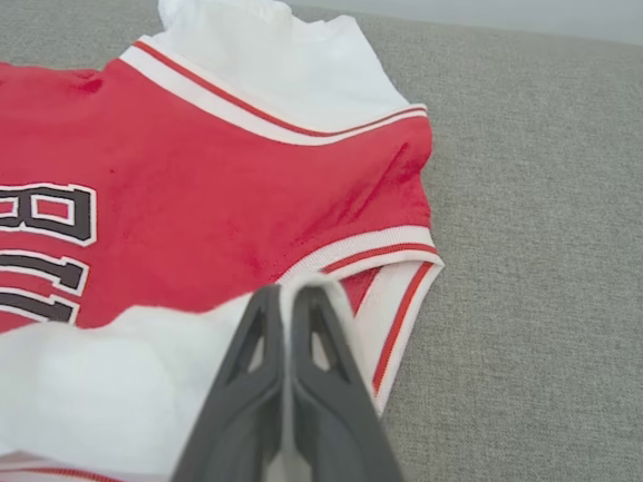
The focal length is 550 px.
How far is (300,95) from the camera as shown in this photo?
0.941 feet

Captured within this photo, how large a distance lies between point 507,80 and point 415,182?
12.1 centimetres

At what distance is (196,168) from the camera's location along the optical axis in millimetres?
250

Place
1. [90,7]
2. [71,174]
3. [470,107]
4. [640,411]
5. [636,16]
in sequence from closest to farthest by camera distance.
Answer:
[640,411], [71,174], [470,107], [90,7], [636,16]

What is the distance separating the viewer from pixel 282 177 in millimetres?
247

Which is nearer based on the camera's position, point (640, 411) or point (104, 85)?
point (640, 411)

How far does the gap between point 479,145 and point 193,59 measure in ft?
0.494

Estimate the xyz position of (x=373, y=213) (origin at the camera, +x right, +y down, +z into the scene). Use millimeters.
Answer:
(22, -12, 239)

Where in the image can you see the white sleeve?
(39,389)

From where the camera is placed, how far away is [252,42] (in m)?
0.304

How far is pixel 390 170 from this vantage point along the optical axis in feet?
0.815

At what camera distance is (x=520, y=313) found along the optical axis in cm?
22.4

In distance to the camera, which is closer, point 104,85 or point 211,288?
point 211,288

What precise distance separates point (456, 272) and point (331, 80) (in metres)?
0.131

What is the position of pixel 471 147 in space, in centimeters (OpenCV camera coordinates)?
(7.6, -4.7, 28.3)

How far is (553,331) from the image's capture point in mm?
221

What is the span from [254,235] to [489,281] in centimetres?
10.0

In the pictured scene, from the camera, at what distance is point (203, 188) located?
244 mm
